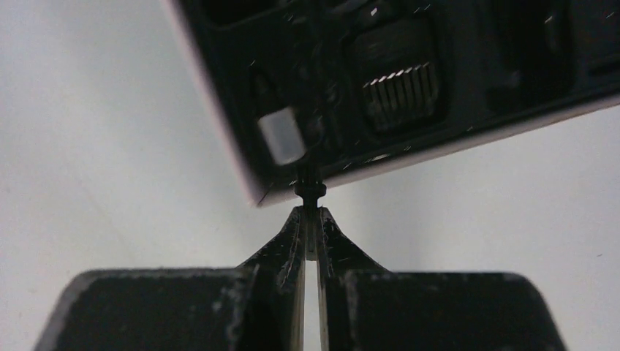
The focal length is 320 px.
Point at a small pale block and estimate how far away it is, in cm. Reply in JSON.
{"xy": [281, 136], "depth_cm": 18.7}
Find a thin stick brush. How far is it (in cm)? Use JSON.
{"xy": [310, 191], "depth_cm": 13.6}
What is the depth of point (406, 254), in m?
0.26
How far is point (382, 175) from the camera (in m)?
0.24
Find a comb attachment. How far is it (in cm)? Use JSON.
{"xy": [399, 91], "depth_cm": 17.8}
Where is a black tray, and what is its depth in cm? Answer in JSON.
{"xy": [468, 110], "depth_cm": 17.5}
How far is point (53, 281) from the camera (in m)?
0.30
